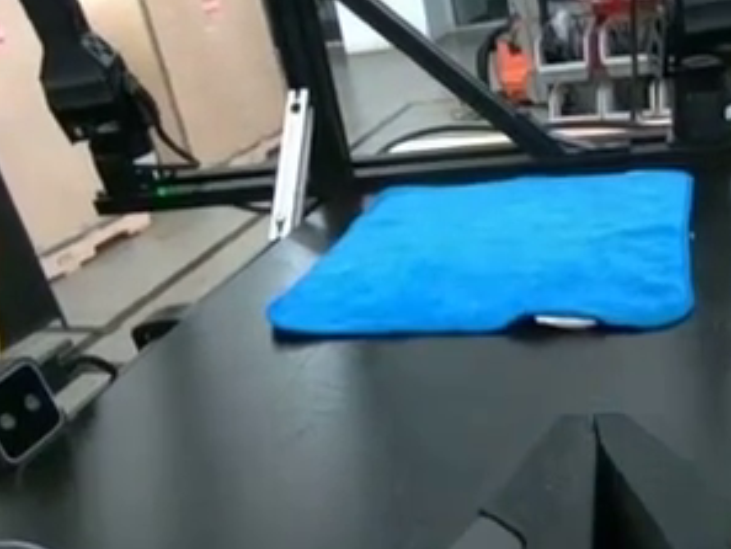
Prompt: Tell me the distance from the viewpoint to the point at (67, 318). [m] Tell me briefly.
Response: From the lens, the point at (67, 318) is about 3.12 metres away.

Prompt: Tell me how much more distant the point at (289, 8) is than the point at (35, 503). [m] Tell me briefly.
Response: Relative to the point at (35, 503), the point at (289, 8) is further back by 0.34 metres.

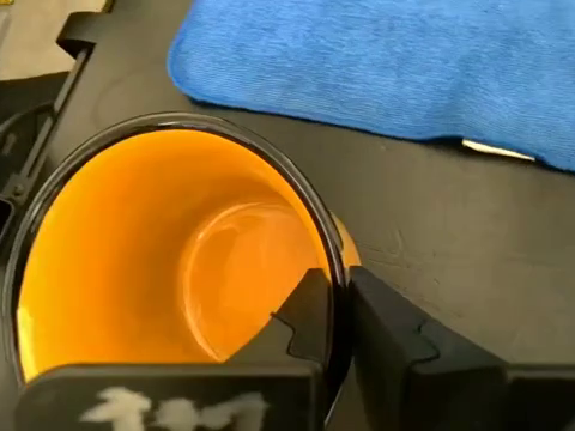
Prompt: Tell me the distance from the viewpoint to the point at (44, 98). [m] Tell me briefly.
Response: From the lens, the point at (44, 98) is about 0.28 metres away.

Prompt: Tell me how much more distant the point at (480, 28) is than the point at (303, 332). [m] Tell me briefly.
Response: Relative to the point at (303, 332), the point at (480, 28) is further back by 0.15 metres.

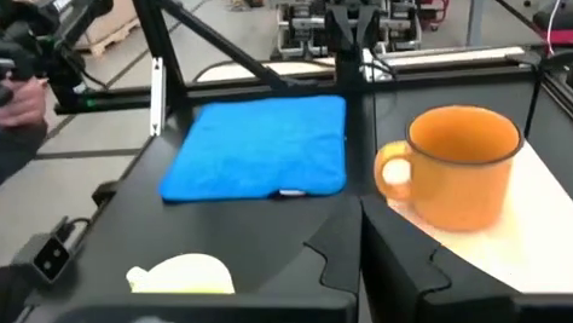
Prompt: Tell me the distance from the viewpoint to the point at (71, 184). [m] Tell me briefly.
Response: From the lens, the point at (71, 184) is about 2.22 metres away.

Prompt: Tell me how much more distant the point at (556, 24) is than the point at (409, 53). [m] Tell me briefly.
Response: Relative to the point at (409, 53), the point at (556, 24) is further back by 1.52 metres.

